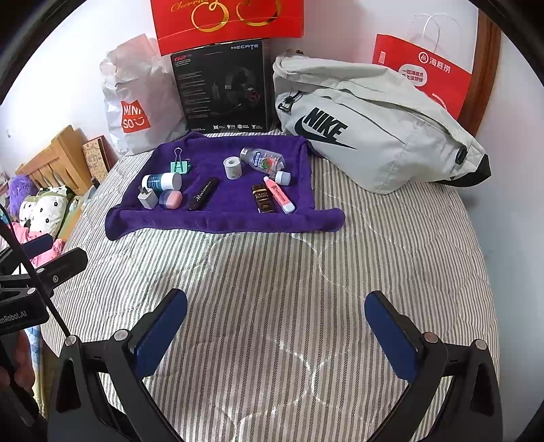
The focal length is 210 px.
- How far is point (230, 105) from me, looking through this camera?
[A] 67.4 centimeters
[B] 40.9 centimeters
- B
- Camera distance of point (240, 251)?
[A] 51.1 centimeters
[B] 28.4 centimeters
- B
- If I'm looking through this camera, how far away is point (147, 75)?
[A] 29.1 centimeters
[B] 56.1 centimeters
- A
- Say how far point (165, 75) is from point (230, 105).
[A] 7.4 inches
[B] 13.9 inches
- A
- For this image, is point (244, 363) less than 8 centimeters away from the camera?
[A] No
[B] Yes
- A
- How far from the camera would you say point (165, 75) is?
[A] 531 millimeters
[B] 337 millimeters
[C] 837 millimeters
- B
